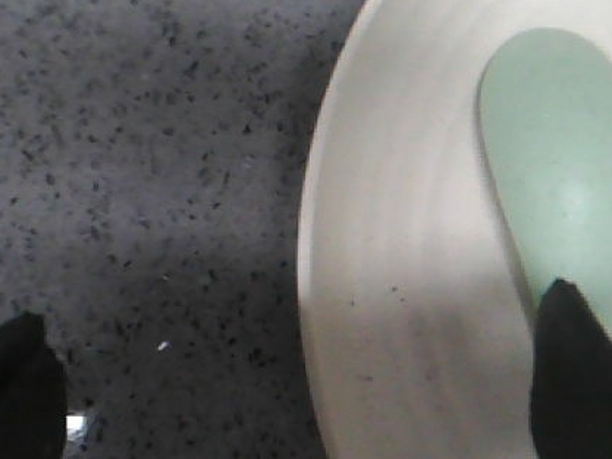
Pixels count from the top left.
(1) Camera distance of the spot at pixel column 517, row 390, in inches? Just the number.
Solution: 6.8
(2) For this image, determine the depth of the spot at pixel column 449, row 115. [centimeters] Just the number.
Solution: 17.2
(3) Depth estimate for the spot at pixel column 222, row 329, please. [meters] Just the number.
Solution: 0.169
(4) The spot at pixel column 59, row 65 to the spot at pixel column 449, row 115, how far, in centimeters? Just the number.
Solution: 9.3
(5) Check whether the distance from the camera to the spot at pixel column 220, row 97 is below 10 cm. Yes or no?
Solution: No
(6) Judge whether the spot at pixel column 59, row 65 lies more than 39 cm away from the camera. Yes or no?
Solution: No
